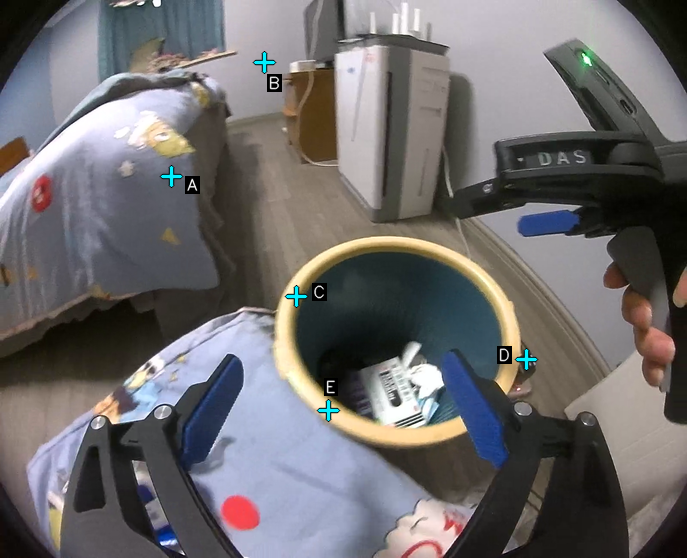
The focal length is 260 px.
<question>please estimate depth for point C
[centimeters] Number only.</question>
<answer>28.1</answer>
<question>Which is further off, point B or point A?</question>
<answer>point B</answer>
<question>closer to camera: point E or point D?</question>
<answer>point E</answer>
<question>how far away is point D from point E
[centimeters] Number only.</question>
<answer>38.3</answer>
